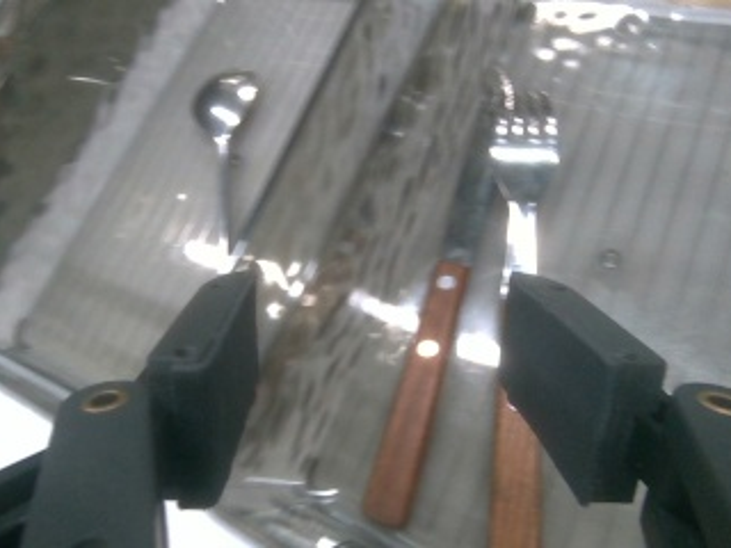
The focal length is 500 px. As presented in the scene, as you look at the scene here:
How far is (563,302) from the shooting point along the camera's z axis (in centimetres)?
8.6

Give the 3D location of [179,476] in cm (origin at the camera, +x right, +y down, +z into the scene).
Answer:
(-2.7, 3.0, 7.1)

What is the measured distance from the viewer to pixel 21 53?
0.24 metres

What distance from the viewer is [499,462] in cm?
17.4

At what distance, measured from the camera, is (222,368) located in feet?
0.24

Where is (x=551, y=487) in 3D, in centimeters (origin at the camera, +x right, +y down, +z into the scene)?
(6.3, 7.3, 17.4)

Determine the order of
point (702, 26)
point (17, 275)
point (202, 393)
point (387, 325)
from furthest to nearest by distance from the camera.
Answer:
1. point (17, 275)
2. point (702, 26)
3. point (387, 325)
4. point (202, 393)

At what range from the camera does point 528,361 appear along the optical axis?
9.1 cm

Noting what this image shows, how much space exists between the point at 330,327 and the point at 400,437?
0.06m

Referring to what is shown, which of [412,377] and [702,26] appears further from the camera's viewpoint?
[702,26]

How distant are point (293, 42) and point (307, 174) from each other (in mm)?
132

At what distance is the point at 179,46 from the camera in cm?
30.1

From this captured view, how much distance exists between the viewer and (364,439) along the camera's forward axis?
0.627ft

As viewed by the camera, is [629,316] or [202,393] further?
[629,316]

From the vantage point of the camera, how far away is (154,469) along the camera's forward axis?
55mm

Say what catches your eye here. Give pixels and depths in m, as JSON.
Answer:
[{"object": "knife", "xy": [416, 389], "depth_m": 0.182}, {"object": "fork", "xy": [524, 149], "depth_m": 0.220}]

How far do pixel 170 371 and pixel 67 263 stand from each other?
0.755 ft

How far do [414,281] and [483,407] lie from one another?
0.06 metres
